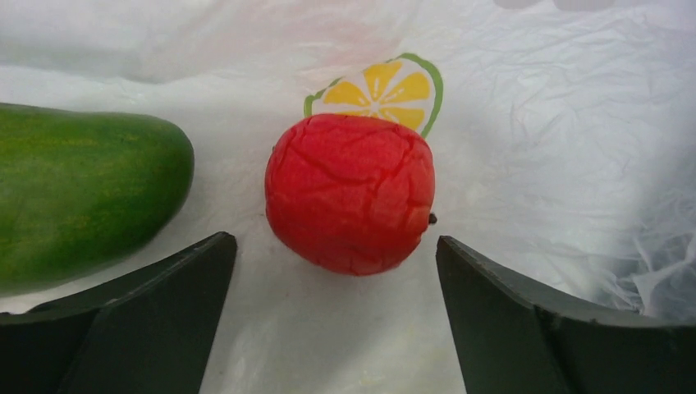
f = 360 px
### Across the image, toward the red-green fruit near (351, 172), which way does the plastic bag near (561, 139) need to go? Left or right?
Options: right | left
left

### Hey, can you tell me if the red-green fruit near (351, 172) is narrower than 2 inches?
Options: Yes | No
No

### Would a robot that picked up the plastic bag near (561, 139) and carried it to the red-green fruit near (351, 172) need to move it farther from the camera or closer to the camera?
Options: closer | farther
closer

